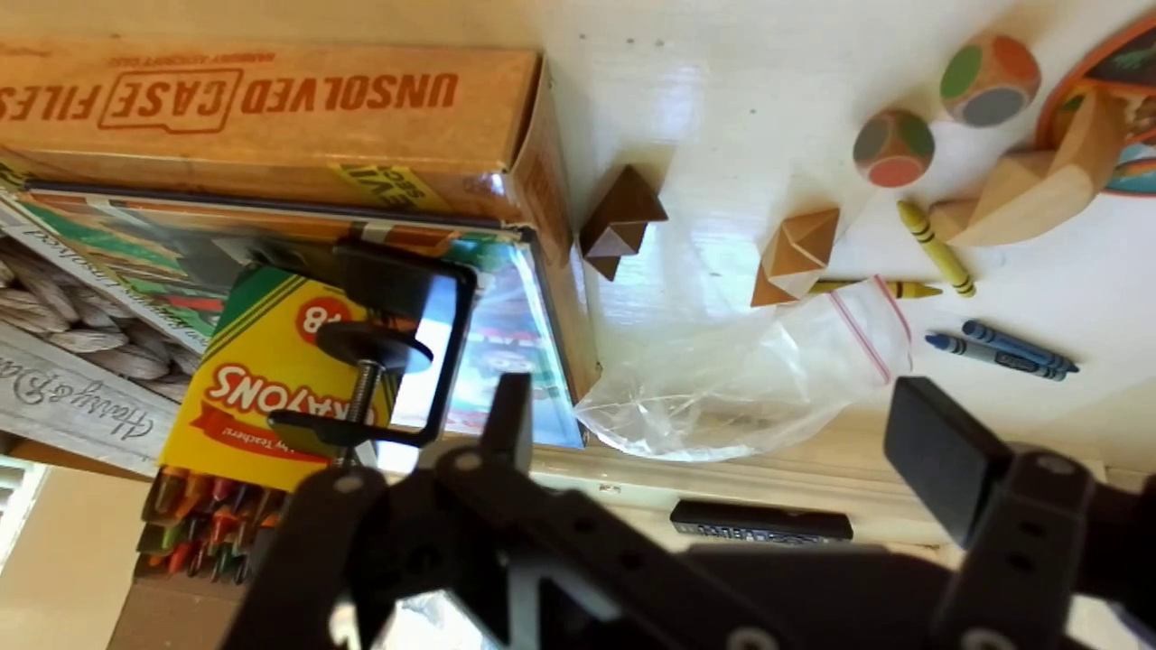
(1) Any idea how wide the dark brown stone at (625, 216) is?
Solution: 2.5cm
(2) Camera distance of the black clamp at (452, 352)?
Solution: 24.3cm
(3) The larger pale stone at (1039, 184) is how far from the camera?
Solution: 21.8cm
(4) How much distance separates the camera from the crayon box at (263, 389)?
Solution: 25.5cm
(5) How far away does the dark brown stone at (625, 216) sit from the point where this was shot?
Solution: 27.6cm
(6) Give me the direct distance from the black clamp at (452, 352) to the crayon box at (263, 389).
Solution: 7.7cm
